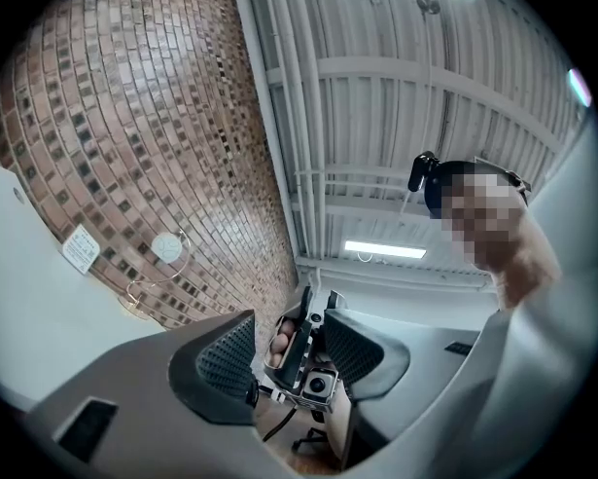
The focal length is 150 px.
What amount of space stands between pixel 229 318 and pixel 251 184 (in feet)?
3.997

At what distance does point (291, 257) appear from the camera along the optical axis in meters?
2.537

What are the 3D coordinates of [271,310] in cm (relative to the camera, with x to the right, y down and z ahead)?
(-41.1, 108.8, 211.5)

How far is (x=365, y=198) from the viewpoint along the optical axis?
1.824 meters

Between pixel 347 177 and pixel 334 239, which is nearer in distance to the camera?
pixel 347 177

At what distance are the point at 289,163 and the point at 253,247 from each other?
42.42 inches

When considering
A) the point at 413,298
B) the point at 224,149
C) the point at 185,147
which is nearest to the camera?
the point at 185,147

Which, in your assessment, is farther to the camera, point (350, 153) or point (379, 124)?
point (350, 153)

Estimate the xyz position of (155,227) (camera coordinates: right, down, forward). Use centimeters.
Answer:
(-64.8, -5.3, 49.6)

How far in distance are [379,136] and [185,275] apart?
1.930m

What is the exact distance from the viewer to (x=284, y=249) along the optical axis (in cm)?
215.4

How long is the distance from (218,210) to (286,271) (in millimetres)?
1752

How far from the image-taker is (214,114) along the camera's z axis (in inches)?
24.21

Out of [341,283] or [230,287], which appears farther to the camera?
[341,283]

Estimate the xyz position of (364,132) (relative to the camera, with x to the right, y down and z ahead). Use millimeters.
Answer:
(653, -1047, 1201)

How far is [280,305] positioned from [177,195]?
2374 mm

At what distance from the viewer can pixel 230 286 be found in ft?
3.648

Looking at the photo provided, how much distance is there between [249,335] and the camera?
0.267 feet

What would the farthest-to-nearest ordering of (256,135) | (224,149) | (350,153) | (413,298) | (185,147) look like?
(413,298)
(350,153)
(256,135)
(224,149)
(185,147)

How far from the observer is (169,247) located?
45.6 centimetres

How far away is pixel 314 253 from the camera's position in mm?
2609

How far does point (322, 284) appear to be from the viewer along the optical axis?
306.0 centimetres

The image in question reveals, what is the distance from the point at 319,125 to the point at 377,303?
299.9cm
